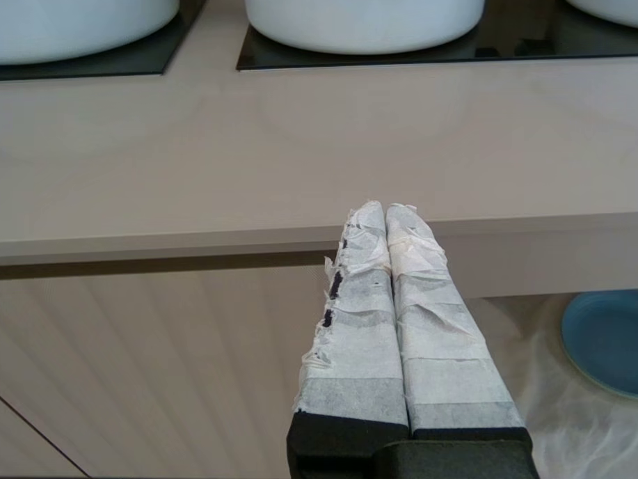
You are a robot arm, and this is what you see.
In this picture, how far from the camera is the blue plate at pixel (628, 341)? 0.694 m.
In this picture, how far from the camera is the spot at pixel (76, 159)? 0.409 m.
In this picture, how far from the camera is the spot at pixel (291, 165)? 0.382 m.
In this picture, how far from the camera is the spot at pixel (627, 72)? 0.483 m.
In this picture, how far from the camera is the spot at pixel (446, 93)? 0.467 m.
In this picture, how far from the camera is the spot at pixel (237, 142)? 0.413 m.
